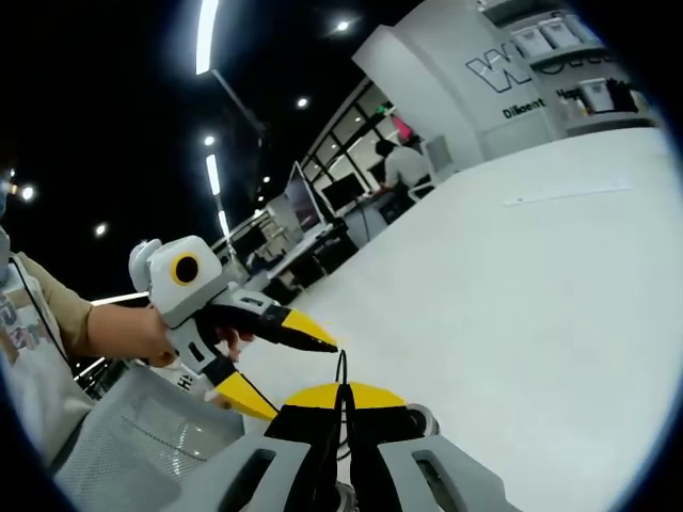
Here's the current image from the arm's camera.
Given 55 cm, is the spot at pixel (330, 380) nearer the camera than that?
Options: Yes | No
Yes

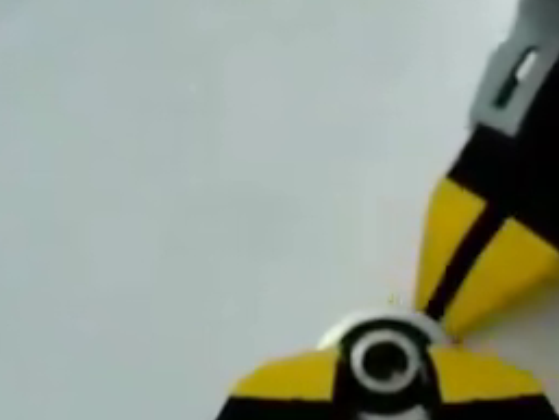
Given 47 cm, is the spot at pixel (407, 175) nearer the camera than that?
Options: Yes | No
Yes

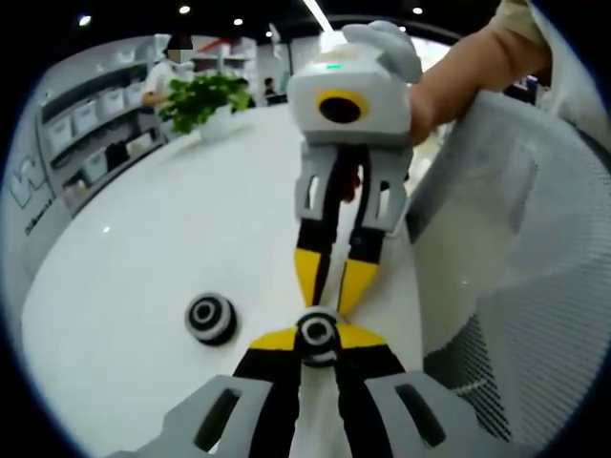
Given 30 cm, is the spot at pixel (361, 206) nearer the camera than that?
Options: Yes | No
Yes

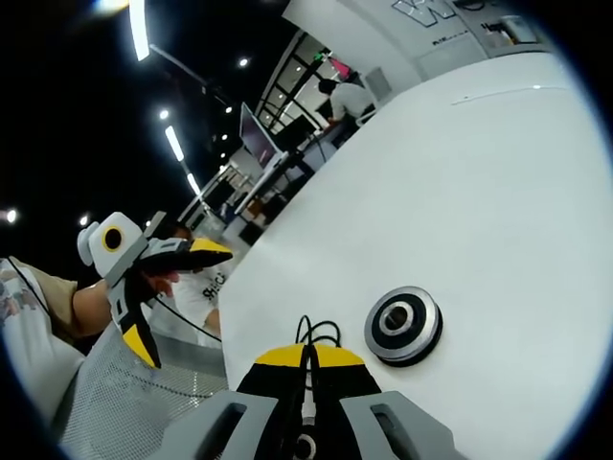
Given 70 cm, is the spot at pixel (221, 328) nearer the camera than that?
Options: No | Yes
Yes

